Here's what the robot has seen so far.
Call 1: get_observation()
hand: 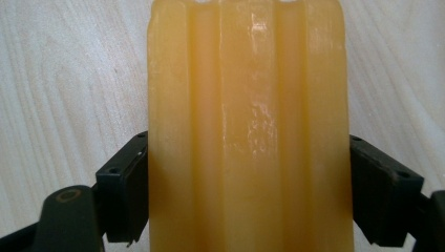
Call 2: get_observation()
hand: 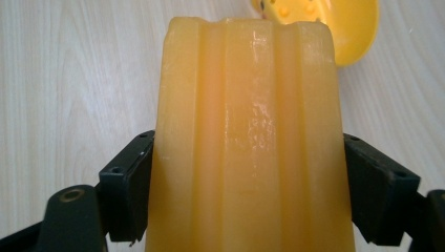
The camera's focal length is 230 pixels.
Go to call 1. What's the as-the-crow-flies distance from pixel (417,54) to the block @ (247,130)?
The block @ (247,130) lies at a distance from pixel (417,54) of about 11 centimetres.
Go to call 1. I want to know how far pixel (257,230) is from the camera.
The range from the camera to pixel (257,230) is 7 centimetres.
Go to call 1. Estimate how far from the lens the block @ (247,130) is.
Relative to the camera, the block @ (247,130) sits at a depth of 7 centimetres.
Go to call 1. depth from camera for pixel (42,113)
The camera is separated from pixel (42,113) by 11 centimetres.
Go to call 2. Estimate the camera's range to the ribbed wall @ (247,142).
The image puts the ribbed wall @ (247,142) at a depth of 8 centimetres.
